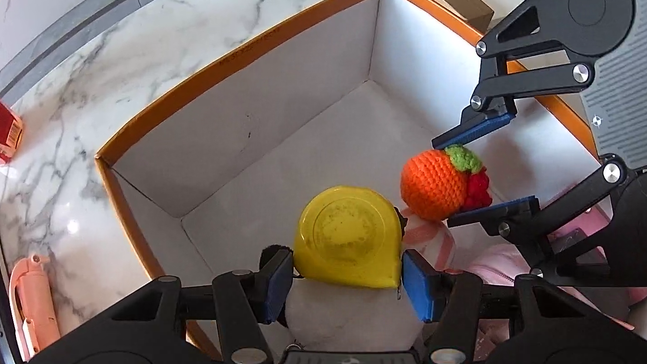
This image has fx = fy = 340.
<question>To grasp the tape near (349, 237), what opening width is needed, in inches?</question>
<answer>1.9</answer>
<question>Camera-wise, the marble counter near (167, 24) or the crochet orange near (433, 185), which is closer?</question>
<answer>crochet orange</answer>
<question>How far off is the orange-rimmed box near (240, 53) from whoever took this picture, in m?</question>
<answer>0.170</answer>
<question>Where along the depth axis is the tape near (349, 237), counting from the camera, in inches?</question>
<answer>6.0</answer>
